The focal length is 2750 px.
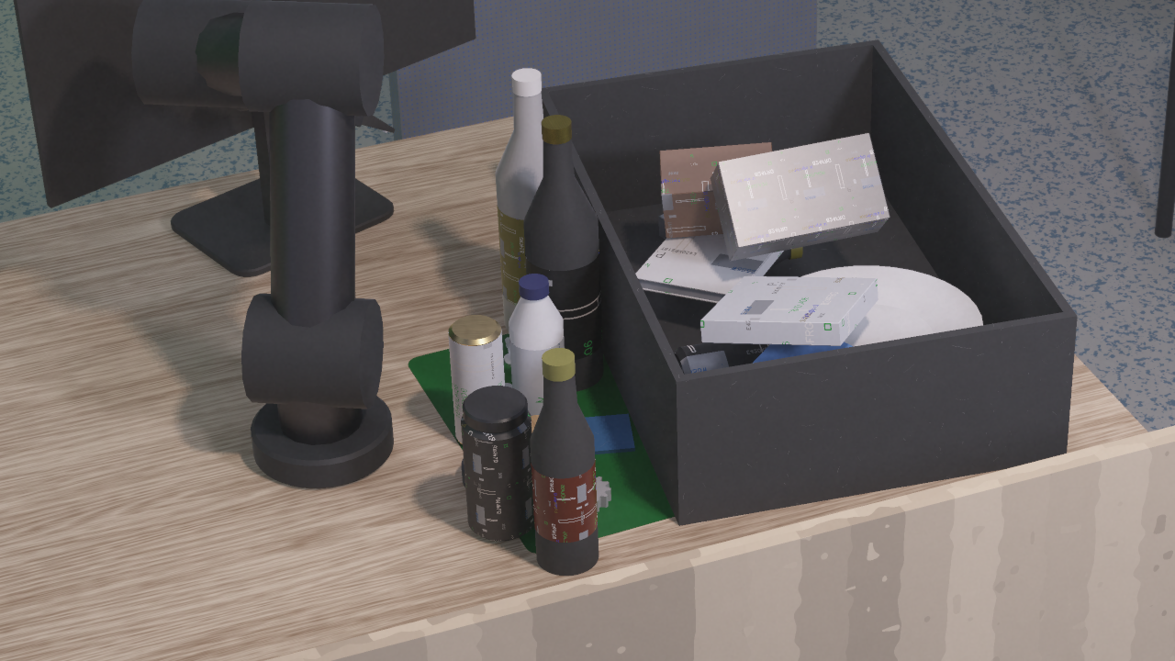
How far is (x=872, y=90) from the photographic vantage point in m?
3.15

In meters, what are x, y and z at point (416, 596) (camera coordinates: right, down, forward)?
(-0.162, 0.251, 2.593)

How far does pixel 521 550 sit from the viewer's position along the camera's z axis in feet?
8.68

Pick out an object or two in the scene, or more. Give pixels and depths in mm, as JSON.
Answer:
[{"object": "box", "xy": [799, 196], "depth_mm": 2854}, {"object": "tile", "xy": [611, 433], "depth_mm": 2794}]

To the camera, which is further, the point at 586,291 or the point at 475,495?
the point at 586,291

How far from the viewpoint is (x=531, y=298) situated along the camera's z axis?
2.74 meters

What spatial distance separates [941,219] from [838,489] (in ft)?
1.38

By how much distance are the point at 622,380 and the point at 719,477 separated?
0.23 meters

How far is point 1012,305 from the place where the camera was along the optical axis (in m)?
2.80

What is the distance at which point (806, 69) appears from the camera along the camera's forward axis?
312.2 centimetres

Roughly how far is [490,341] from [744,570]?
57.8 centimetres

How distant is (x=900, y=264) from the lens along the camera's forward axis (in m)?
3.05

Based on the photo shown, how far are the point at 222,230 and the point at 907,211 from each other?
0.78 meters

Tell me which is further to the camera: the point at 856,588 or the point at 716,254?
the point at 716,254

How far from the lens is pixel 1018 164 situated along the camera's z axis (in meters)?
4.75

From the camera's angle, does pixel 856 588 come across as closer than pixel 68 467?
Yes

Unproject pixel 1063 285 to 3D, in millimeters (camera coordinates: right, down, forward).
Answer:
(768, -73, 4431)

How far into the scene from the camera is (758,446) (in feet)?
8.66
